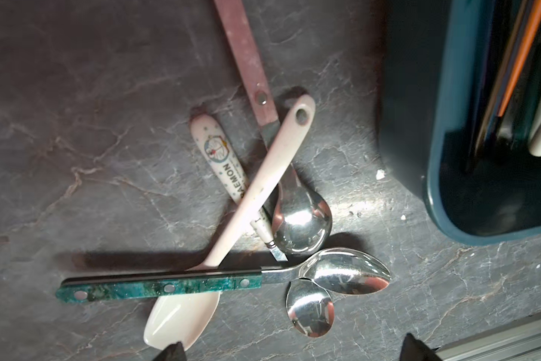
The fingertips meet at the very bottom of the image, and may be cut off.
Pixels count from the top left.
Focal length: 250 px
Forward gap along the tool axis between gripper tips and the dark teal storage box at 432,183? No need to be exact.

0.04 metres

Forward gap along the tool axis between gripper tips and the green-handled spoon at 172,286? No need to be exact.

0.06 metres

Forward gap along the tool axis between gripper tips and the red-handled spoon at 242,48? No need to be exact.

0.08 metres

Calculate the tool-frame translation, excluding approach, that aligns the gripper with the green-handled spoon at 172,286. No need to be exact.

Left by 0.08 metres / down by 0.02 metres

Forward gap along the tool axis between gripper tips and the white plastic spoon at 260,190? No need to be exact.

0.07 metres

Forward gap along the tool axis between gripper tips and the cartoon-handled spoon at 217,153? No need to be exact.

0.07 metres

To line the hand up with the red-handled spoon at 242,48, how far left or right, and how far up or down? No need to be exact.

Left by 0.03 metres / up by 0.10 metres

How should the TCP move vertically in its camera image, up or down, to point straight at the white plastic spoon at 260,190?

Up

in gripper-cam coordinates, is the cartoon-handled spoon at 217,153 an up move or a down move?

Up

